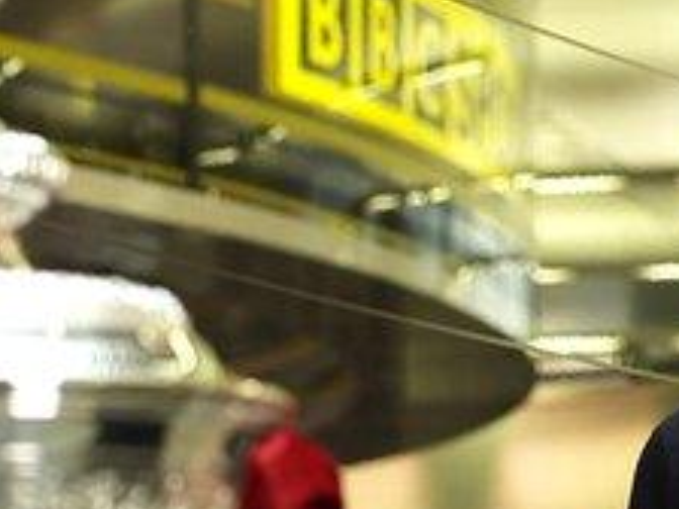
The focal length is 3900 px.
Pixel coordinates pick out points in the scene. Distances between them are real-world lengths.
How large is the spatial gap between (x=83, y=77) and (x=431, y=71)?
1.28 feet

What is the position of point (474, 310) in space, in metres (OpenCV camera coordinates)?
(0.14, 0.06, 4.11)

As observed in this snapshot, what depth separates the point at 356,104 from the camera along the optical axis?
399 cm

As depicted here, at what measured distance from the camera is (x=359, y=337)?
157 inches

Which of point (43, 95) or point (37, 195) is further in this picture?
point (43, 95)

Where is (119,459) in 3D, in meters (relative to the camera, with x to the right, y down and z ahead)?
(-0.06, 0.06, 1.06)

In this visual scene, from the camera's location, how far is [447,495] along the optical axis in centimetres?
399

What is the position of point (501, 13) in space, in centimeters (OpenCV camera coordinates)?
(18, -26, 422)

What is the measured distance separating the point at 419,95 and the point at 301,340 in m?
0.31

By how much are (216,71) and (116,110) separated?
0.37ft

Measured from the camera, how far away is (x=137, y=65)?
3.98 meters

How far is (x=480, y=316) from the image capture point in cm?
411

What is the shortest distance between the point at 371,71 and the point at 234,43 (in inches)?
5.7

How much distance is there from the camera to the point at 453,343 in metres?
4.08

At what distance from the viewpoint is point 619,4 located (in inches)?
170

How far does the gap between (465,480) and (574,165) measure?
43cm

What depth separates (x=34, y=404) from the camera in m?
1.04

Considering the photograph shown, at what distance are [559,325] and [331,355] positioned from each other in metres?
0.30

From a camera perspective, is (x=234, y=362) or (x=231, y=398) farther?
(x=234, y=362)

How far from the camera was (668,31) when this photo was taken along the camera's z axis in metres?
4.33

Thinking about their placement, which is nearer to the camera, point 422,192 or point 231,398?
point 231,398
